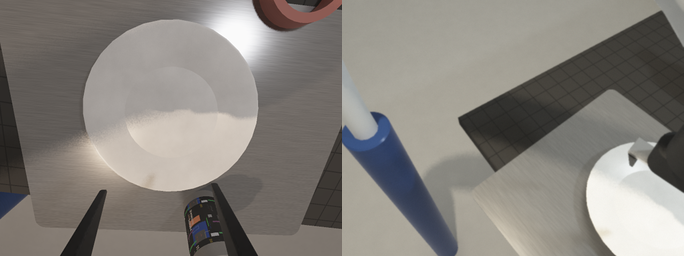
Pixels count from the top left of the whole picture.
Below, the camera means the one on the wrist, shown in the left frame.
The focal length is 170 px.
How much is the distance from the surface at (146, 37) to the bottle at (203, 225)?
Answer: 9.7 in
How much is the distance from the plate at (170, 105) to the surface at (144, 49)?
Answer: 3.0 in
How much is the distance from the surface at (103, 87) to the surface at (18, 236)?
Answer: 75.2 in
